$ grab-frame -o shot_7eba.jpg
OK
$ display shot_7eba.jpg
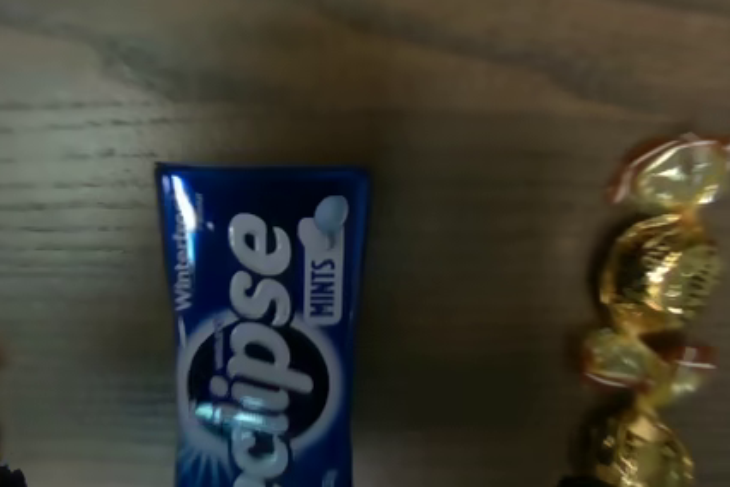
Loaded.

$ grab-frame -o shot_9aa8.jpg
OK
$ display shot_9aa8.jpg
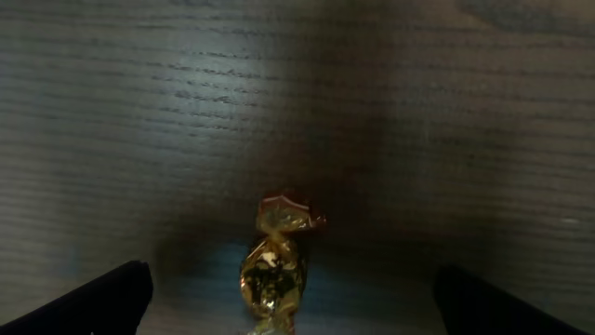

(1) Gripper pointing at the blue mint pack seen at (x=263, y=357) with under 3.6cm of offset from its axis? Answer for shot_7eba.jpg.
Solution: yes
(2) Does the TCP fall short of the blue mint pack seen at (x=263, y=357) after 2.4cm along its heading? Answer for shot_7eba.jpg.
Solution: no
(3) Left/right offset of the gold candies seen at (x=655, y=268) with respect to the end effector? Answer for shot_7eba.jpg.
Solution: right: 7.4cm
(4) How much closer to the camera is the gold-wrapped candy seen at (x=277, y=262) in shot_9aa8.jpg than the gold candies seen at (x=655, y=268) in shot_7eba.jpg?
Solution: 2.6cm
